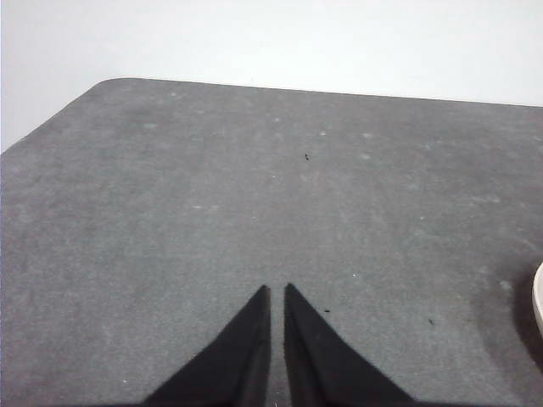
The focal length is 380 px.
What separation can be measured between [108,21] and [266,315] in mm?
686

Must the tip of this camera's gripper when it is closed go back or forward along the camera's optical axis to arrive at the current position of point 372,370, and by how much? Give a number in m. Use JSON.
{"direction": "back", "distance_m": 0.048}

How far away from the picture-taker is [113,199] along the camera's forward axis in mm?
367

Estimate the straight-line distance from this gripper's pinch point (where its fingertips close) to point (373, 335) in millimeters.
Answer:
160

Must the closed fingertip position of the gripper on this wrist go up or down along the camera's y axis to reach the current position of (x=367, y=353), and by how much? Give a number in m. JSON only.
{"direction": "down", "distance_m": 0.065}

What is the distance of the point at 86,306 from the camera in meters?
0.260

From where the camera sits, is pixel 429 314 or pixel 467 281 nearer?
pixel 429 314

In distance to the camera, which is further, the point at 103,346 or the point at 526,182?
the point at 526,182

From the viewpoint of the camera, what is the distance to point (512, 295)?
0.983 ft

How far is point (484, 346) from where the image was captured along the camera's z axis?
0.258m

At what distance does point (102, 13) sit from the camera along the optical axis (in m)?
0.630

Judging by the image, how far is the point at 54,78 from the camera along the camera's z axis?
2.258 feet

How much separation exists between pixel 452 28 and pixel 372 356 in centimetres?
59.8

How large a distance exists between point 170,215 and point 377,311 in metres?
0.198

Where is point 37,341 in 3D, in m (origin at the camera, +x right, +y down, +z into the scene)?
(-0.146, 0.084, 0.235)

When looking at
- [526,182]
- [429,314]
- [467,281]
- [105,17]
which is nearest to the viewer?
[429,314]

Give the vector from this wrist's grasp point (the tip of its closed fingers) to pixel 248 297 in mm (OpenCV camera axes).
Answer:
(-22, 38, 154)

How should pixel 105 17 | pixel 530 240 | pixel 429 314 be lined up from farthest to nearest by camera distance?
pixel 105 17 → pixel 530 240 → pixel 429 314

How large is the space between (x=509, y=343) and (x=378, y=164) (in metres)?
0.257

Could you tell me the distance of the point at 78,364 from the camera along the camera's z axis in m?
0.225

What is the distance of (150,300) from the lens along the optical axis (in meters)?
0.268

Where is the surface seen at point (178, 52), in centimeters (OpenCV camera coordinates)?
(-17.0, -26.0, 66.4)

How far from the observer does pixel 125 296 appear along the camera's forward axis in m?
0.270

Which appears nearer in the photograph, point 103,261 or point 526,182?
point 103,261

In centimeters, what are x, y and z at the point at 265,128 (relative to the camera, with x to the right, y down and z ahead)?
(-1.7, -10.7, 54.2)

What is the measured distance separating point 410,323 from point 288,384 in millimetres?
100

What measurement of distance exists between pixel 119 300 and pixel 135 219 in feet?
0.314
